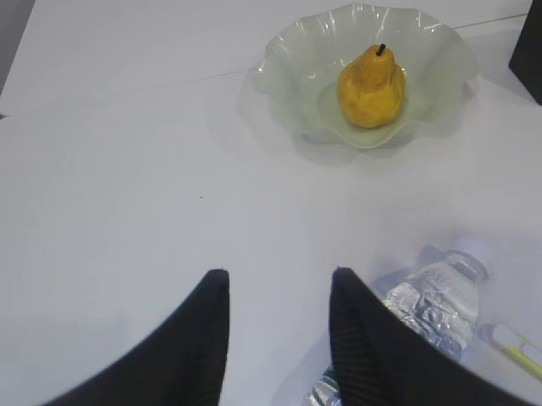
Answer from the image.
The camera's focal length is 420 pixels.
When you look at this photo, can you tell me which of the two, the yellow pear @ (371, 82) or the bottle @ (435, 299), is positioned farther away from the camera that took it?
yellow pear

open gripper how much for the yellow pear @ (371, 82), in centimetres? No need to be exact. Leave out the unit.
7

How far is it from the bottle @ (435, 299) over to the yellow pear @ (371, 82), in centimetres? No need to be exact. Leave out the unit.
21

